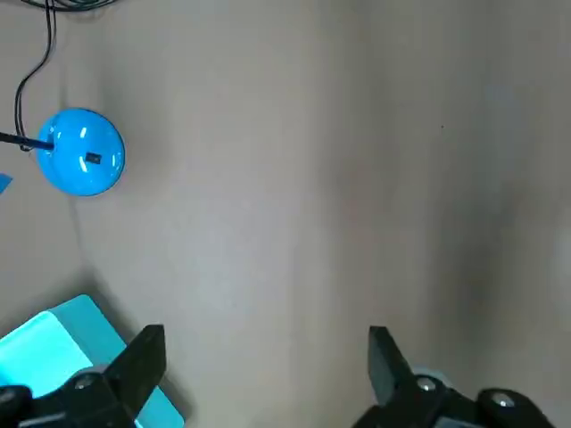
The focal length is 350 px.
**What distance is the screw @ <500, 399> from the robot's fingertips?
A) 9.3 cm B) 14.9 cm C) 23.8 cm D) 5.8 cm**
A)

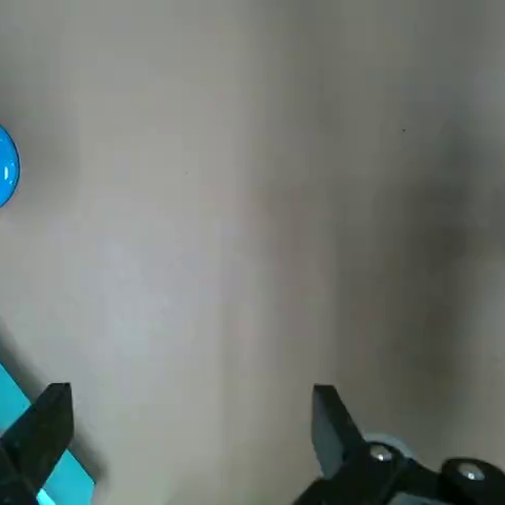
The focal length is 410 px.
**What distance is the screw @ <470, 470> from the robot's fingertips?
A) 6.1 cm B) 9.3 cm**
B)

